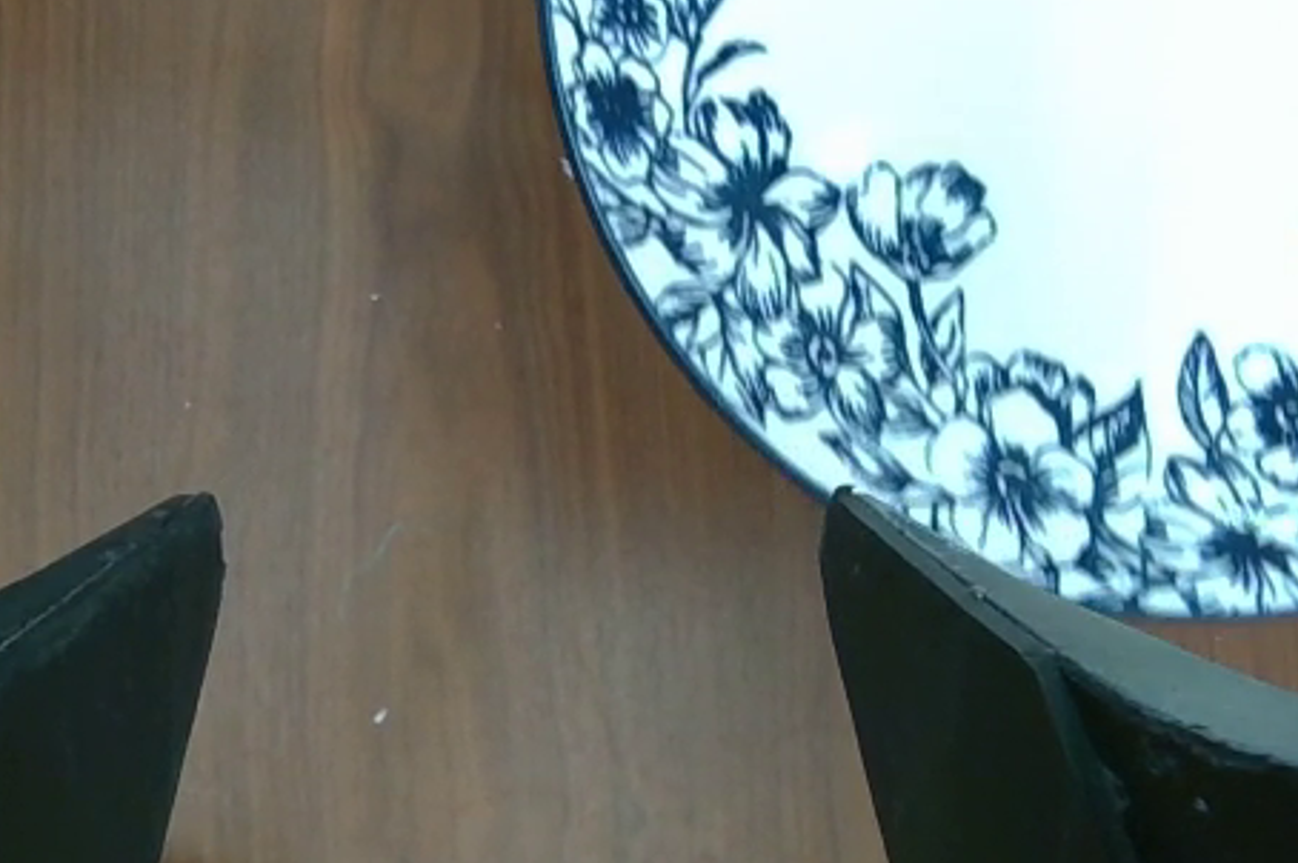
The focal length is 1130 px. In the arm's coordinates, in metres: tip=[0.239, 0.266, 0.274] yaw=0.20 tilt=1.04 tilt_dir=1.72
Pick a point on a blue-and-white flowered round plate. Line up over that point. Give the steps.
Blue-and-white flowered round plate: pixel (984, 7)
Going straight down, the gripper lands at: (464, 550)
Gap right in the image ≈ 0.085 m
Gap up in the image ≈ 0.092 m
Image right, in the arm's axes = (cos(yaw), sin(yaw)) = (cos(0.20), sin(0.20)) = (0.980, 0.199)
Image up, in the arm's axes = (-sin(yaw), cos(yaw)) = (-0.199, 0.980)
Move = gap right · image right + gap up · image up = 0.085 · (0.980, 0.199) + 0.092 · (-0.199, 0.980) = (0.065, 0.107) m
Goal = tip + move = (0.239, 0.266) + (0.065, 0.107) = (0.304, 0.373) m
Length of the move = √(0.065² + 0.107²) = 0.125 m
Already lined up (within 0.02 m)? 0.125 ≥ 0.02, so no
